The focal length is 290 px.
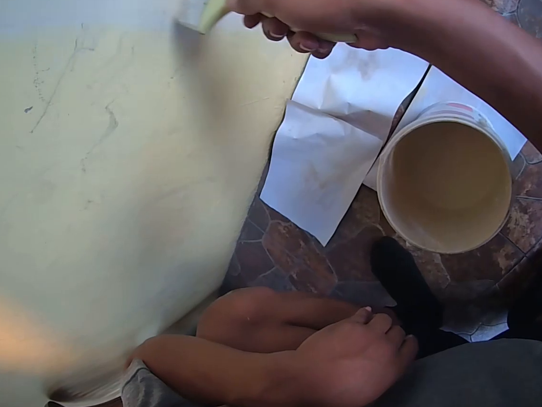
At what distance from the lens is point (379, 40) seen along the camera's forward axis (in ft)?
0.498

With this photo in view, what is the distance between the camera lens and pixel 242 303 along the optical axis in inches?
14.13

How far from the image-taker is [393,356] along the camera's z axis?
0.216m

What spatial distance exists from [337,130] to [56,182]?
0.480 meters

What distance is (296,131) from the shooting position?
589mm

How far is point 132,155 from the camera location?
1.149 feet

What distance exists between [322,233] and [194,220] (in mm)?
295

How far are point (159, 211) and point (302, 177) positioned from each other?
32.3 centimetres

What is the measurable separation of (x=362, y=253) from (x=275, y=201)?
249 millimetres

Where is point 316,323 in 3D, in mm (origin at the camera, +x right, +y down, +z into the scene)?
(55, 150, 340)

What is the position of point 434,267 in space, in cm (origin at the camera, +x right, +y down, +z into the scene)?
(34.4, 14.3, 54.1)

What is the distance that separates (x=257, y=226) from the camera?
81.8 cm

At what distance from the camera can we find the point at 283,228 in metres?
0.759

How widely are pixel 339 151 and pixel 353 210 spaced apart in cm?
13.8

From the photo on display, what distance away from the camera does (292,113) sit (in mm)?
586

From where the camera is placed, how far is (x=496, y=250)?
442 millimetres

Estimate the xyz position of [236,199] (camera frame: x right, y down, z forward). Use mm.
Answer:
(-84, -10, 714)
